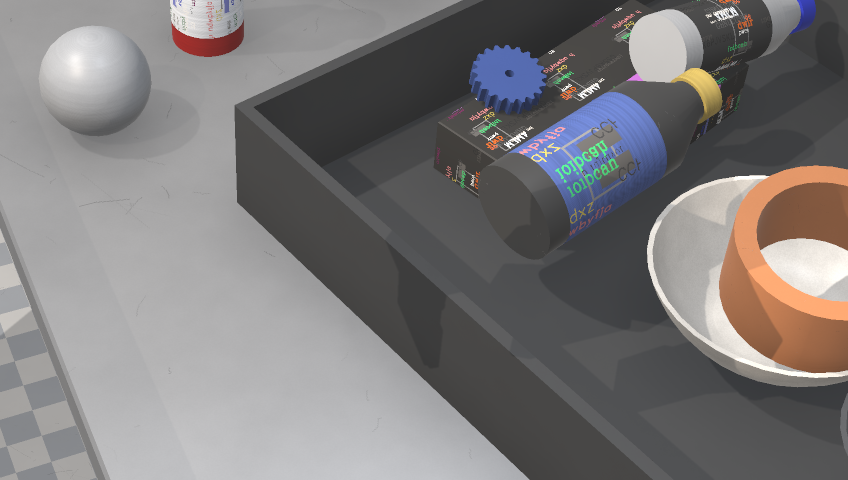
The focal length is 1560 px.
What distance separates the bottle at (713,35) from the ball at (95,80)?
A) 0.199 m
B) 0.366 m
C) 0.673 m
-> B
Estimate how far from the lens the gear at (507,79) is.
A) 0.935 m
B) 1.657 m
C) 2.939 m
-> A
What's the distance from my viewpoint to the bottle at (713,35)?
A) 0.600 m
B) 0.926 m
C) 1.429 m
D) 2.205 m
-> B
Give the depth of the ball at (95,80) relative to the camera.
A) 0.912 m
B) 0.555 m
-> A
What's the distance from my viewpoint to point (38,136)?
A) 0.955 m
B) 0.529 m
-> A
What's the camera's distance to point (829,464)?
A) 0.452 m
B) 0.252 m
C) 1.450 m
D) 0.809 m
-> D
